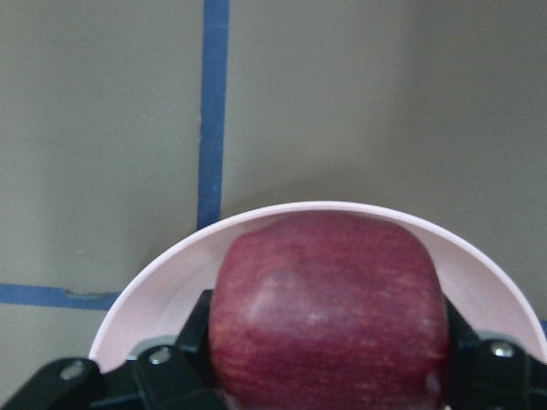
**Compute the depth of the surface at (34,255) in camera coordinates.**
194 millimeters

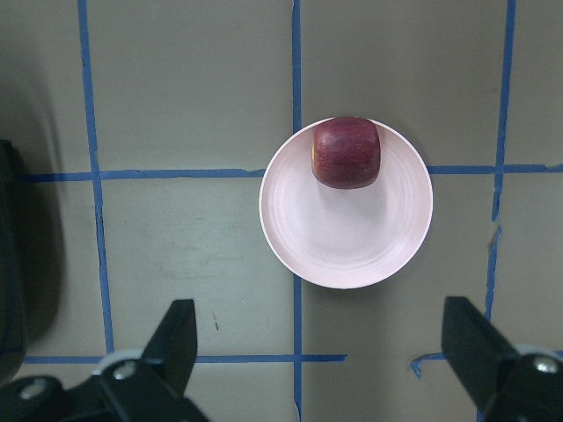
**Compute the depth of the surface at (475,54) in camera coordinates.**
467 millimeters

